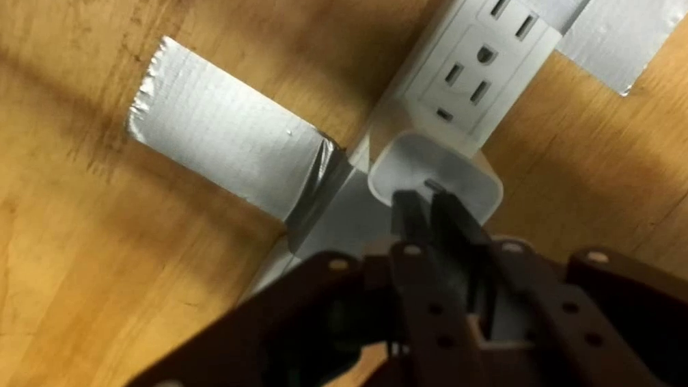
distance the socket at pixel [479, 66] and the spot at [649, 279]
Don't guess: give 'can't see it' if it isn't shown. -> 4.4 inches
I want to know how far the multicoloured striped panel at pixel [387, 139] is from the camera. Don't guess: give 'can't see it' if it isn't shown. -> can't see it
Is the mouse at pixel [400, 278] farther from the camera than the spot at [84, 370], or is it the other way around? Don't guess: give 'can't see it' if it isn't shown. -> can't see it
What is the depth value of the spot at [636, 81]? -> 9.0 inches
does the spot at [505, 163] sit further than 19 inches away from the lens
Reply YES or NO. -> NO
